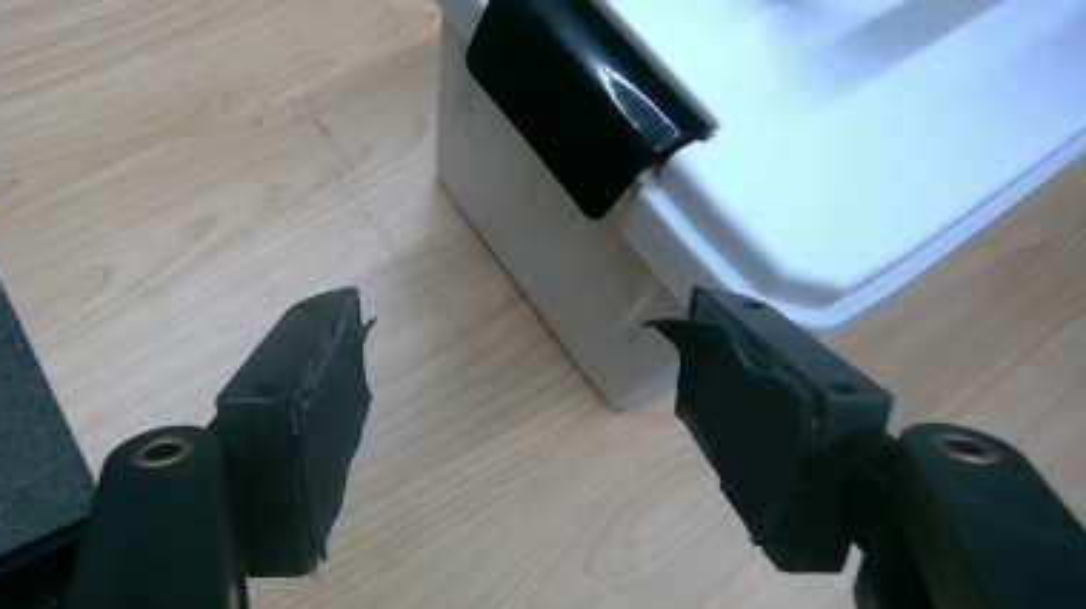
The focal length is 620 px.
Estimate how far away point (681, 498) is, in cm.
27.3
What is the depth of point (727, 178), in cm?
15.3
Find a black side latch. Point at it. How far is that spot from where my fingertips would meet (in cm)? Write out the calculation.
Where the fingertips would meet: at (507, 316), depth ≈ 10.8 cm
Black side latch: at (595, 110), depth ≈ 16.2 cm
Ahead = object depth − fingertip depth = 16.2 − 10.8 = 5.4 cm
Right of the fingertips ≈ 2.5 cm
Down from the fingertips ≈ -5.6 cm
Total distance = √(ahead² + right² + down²) = √(5.4² + 2.5² + (-5.6)²) = 8.2 cm
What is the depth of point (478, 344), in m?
0.29
